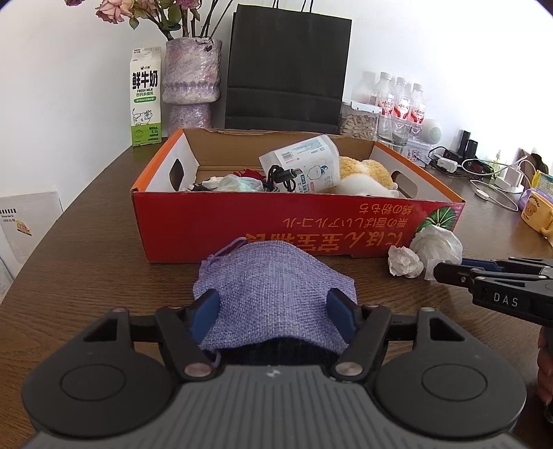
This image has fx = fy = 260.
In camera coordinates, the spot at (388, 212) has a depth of 8.4 inches.
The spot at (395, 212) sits 8.5 inches from the camera.
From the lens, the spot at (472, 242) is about 11.9 inches away.
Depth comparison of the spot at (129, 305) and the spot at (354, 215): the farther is the spot at (354, 215).
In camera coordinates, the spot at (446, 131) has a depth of 27.4 inches.
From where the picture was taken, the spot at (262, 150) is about 15.5 inches away.
